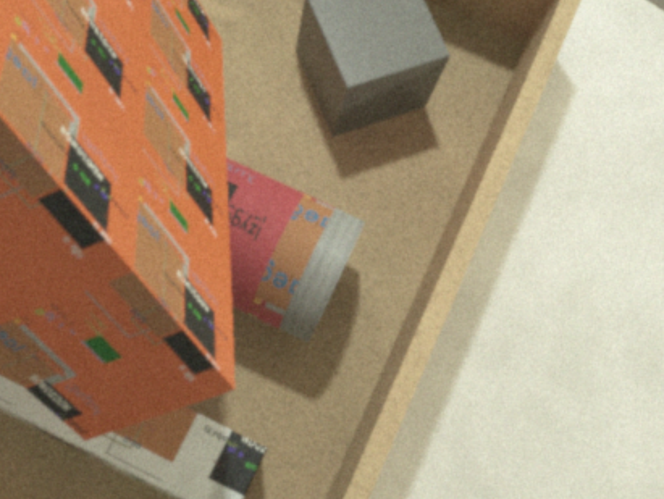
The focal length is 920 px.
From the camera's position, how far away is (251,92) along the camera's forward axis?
489 mm

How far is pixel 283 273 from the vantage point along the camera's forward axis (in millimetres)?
398

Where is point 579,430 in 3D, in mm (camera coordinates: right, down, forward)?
(121, 89, 456)

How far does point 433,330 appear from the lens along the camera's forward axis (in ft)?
1.26

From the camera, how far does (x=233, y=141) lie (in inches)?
18.83

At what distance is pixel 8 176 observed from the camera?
21.3 cm

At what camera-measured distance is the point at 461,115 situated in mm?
500

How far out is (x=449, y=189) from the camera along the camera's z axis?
485 millimetres

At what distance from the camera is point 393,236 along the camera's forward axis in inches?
18.62

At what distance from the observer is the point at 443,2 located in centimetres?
51.5
